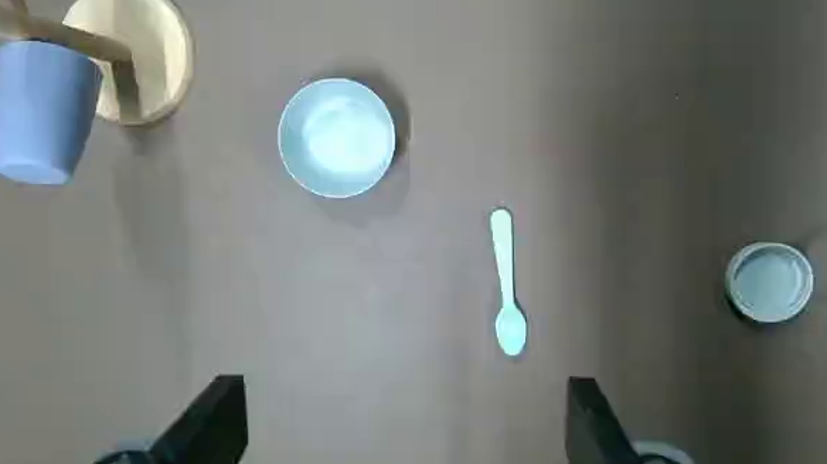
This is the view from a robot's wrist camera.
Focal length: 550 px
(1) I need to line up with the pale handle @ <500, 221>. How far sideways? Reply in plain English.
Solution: Around 3 inches to the right.
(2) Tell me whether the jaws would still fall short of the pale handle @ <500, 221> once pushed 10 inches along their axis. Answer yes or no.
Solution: yes
